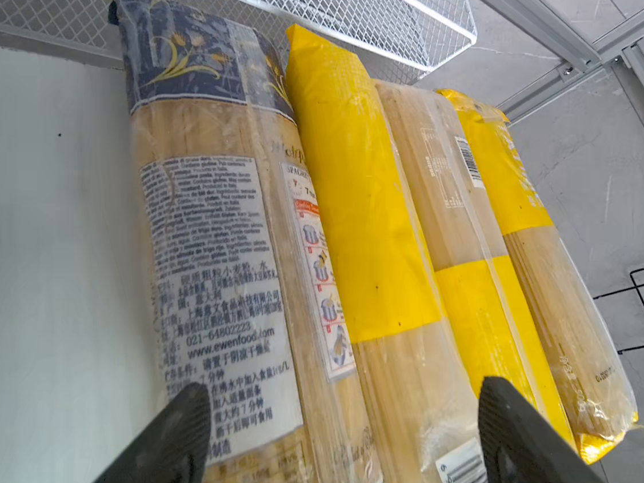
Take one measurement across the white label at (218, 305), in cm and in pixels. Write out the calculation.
True span ≈ 4.0 cm
Edge pixels: (155, 316), (281, 295)
Span in pixels = √((281 − 155)² + (316 − 295)²) = 128 px
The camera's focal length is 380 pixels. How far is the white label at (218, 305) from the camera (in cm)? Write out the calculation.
Distance = focal length × true span / span in pixels = 380 × 4.0 / 128 = 11.9 cm
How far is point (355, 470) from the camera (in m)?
0.13
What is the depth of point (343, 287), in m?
0.17
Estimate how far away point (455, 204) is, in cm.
24.5
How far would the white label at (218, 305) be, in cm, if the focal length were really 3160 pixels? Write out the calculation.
Distance = focal length × true span / span in pixels = 3160 × 4.0 / 128 = 98.8 cm
